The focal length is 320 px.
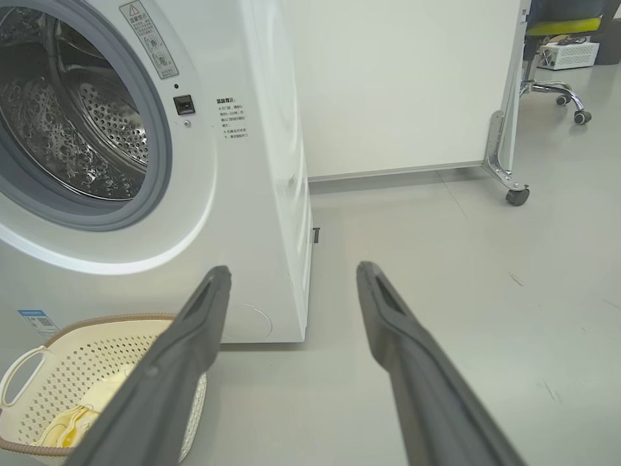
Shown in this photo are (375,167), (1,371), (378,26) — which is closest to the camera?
(1,371)

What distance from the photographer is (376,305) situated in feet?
0.30

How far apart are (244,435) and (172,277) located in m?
0.27

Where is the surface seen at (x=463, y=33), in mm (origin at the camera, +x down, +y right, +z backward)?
(-519, 398, -847)

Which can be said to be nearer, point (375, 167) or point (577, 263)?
point (577, 263)

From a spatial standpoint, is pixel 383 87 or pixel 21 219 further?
pixel 383 87

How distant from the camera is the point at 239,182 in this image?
0.41 m

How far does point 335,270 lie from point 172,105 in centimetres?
53.2

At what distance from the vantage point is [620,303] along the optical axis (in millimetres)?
617

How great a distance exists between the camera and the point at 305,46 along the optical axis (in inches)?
33.99

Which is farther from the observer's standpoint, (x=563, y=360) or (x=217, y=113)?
(x=563, y=360)

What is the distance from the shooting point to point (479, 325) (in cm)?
61.7

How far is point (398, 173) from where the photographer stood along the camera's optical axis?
3.547 ft

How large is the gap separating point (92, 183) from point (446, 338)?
69.3 cm

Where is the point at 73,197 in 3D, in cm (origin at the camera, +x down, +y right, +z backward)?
(-5.9, -38.6, -50.3)

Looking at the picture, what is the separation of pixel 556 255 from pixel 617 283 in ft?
0.39

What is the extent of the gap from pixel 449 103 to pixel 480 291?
22.13 inches

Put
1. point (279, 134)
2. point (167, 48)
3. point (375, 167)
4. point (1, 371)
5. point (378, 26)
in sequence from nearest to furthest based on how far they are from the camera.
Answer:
point (167, 48)
point (279, 134)
point (1, 371)
point (378, 26)
point (375, 167)

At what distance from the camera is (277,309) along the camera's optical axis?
54.4 centimetres

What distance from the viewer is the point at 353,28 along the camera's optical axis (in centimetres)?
83.9

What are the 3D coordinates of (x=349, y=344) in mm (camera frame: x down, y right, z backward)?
(209, 73, -611)

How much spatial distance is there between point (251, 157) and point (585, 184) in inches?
41.86

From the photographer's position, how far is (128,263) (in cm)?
52.5
